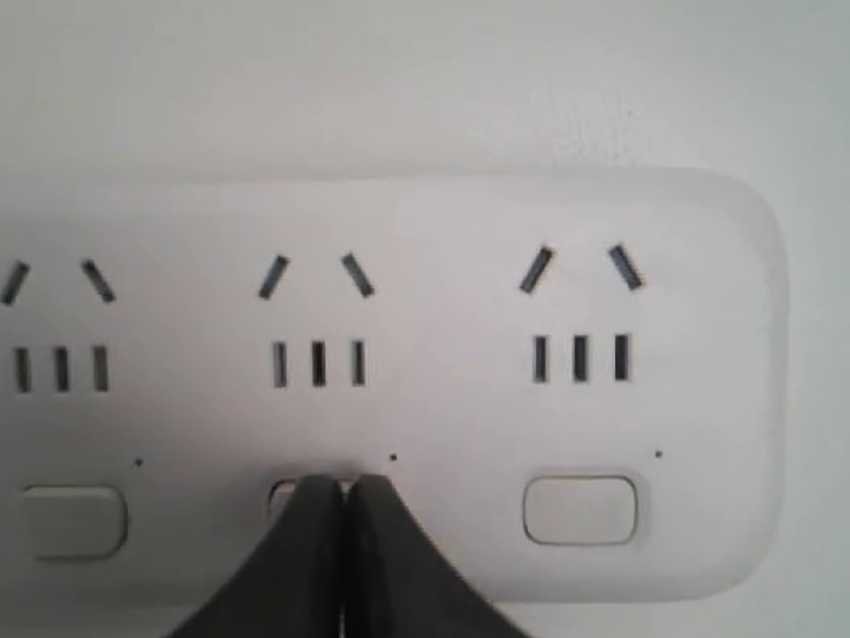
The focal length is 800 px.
Operator: The white power strip, relative to the gripper: left side or right side?
Robot: Right
Operator: How far should the end effector advance along its axis to be level with the white power strip?
Robot: 0.018 m
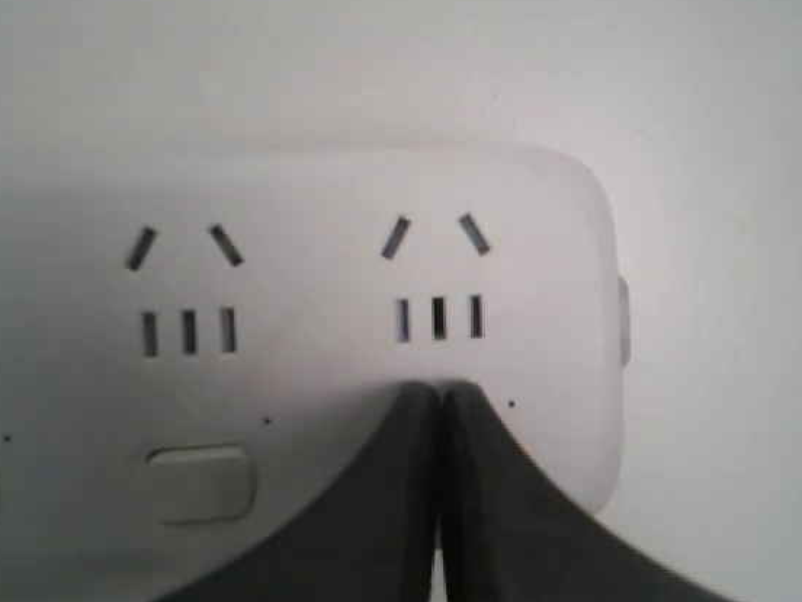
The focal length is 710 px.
Operator: The white power strip, relative to the gripper: left side or right side?
Robot: Left
